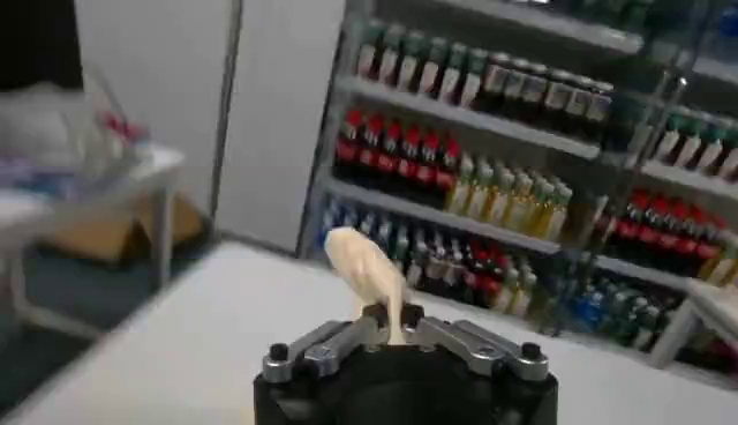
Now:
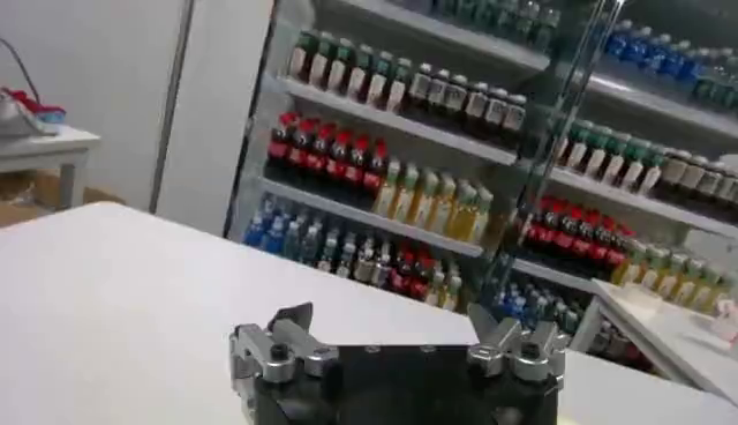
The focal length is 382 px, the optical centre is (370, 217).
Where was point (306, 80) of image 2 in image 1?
[375, 78]
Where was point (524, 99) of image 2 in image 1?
[611, 88]
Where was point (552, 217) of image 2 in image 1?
[636, 211]
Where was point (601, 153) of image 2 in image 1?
[695, 141]
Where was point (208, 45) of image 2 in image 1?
[261, 38]
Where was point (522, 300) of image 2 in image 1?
[600, 295]
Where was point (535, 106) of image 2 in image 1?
[624, 95]
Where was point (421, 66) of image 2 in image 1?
[496, 56]
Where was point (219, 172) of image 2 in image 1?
[277, 167]
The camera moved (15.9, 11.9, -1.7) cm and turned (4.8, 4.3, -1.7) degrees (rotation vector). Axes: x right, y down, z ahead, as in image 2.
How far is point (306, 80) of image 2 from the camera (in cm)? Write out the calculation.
Match in image 1: (375, 78)
Lens distortion: small
Without the rotation = (375, 78) rotated by (-4.8, -4.3, 1.7) degrees = (350, 113)
Shift in x = 350 - 306 = 44 px
Pixels from centre = 350 - 370 = -20 px
Depth = (focal length * move right - pixels from centre * move ahead) / shift = (382 * 15.9 - (-20) * (-1.7)) / 44 = (6073.8 - 34) / 44 = 6039.8 / 44 = 137.3 cm
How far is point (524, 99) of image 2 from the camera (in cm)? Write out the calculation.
Match in image 1: (611, 88)
Lens distortion: small
Without the rotation = (611, 88) rotated by (-4.8, -4.3, 1.7) degrees = (571, 134)
Shift in x = 571 - 524 = 47 px
Pixels from centre = 571 - 370 = 201 px
Depth = (focal length * move right - pixels from centre * move ahead) / shift = (382 * 15.9 - 201 * (-1.7)) / 47 = (6073.8 - (-341.7)) / 47 = 6415.5 / 47 = 136.5 cm
